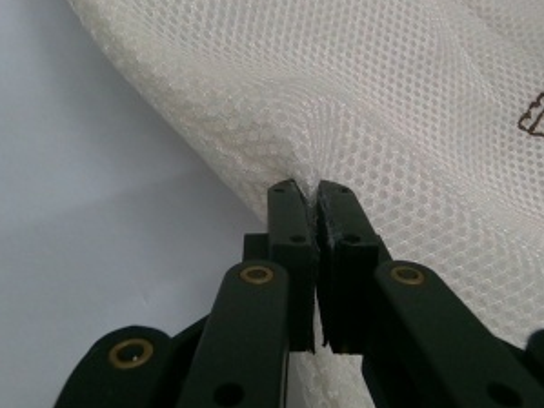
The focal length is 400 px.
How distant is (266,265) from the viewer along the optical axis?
78 millimetres

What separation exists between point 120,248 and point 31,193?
0.116ft

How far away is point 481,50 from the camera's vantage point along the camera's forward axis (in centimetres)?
22.6

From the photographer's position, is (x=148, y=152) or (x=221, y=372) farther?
(x=148, y=152)

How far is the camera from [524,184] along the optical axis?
0.671 feet

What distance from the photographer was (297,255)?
0.267ft

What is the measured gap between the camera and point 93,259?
0.130 meters

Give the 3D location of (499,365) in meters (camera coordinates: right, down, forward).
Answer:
(0.031, 0.022, 0.054)

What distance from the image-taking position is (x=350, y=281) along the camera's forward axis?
8.2 cm

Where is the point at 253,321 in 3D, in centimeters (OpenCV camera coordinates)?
(-0.3, 1.9, 6.3)

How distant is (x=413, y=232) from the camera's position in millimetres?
147

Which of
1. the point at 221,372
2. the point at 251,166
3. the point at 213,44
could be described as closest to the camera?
the point at 221,372

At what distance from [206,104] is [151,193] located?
39 millimetres

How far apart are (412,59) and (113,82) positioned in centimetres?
14.5

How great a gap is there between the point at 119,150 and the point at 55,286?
0.052 meters

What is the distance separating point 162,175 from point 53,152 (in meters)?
0.038

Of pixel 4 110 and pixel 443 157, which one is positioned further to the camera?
pixel 443 157

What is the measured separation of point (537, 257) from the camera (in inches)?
6.46

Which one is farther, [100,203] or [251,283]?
[100,203]

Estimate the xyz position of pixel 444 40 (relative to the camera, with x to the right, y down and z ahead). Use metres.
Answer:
(0.093, -0.088, 0.213)

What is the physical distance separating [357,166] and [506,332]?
83 mm

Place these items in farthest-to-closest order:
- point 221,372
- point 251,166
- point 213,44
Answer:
1. point 213,44
2. point 251,166
3. point 221,372

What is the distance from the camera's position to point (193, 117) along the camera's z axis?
132 mm
